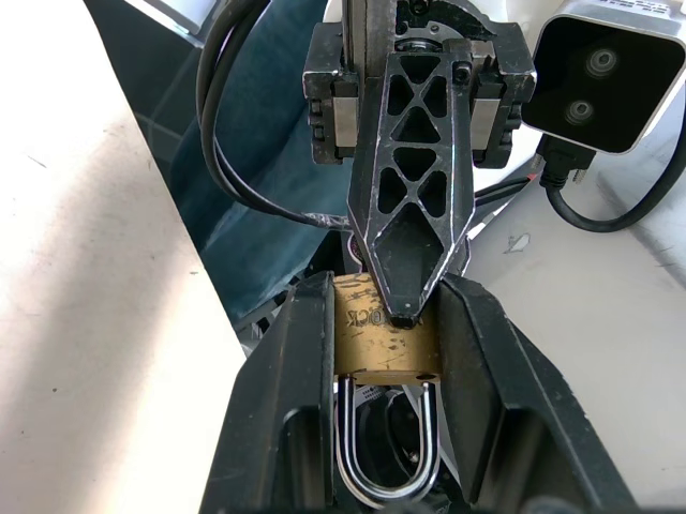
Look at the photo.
Let me know the depth of the brass padlock at <370, 341>. Give it in centimeters. Number only.
8.6
